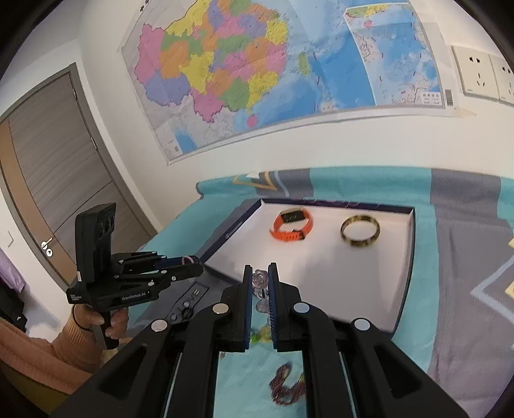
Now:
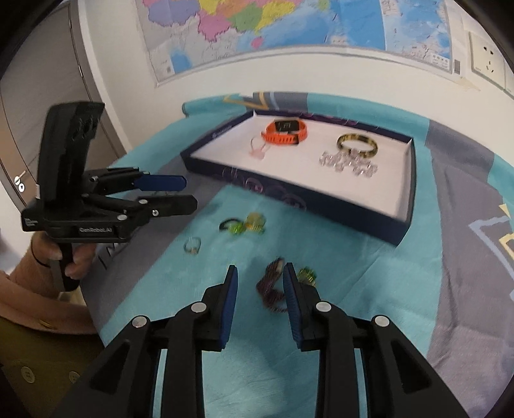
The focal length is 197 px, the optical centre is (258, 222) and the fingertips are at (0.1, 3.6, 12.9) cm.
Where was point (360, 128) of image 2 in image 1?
[362, 207]
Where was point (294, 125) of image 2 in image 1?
[299, 215]
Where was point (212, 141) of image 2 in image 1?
[226, 241]
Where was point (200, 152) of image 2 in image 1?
[216, 256]
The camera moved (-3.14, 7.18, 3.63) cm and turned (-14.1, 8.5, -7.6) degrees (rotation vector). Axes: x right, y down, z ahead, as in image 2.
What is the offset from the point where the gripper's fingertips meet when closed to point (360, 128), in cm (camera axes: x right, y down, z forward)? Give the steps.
Match in image 1: (362, 207)
Lens distortion: too large to triangulate
Estimated depth ≈ 24.7 cm
Right of the camera ≈ 15.6 cm
Down from the camera ≈ -14.3 cm
From the fingertips = (right, down, depth) − fingertips = (15.6, -14.3, 24.7) − (0.1, 3.6, 12.9) = (15.5, -17.9, 11.8) cm
If I closed now, would that point be between the fingertips? no
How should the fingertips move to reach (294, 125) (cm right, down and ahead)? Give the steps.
Match in image 1: (299, 215)
Lens distortion: too large to triangulate
Estimated depth ≈ 29.4 cm
Right of the camera ≈ 5.9 cm
Down from the camera ≈ -15.9 cm
From the fingertips = (right, down, depth) − fingertips = (5.9, -15.9, 29.4) − (0.1, 3.6, 12.9) = (5.8, -19.5, 16.5) cm
If I closed now, would that point be between the fingertips? no
